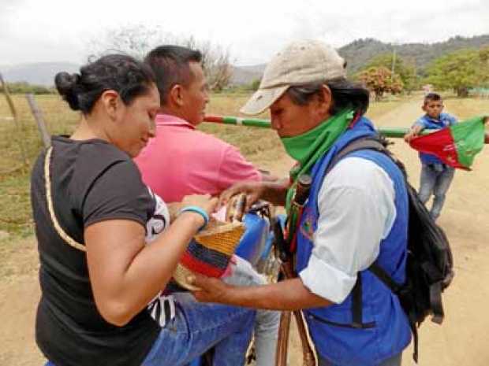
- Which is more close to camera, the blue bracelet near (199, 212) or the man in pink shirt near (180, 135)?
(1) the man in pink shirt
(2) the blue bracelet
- 2
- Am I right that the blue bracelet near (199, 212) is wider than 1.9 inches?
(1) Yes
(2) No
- 1
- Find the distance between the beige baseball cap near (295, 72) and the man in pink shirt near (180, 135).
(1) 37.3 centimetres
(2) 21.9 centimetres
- 1
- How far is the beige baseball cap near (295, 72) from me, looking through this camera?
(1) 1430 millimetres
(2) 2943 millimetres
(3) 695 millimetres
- 1
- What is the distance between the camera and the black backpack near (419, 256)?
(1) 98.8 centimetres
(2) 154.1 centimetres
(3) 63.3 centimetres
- 2
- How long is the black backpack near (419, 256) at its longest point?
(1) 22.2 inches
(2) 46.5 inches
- 1
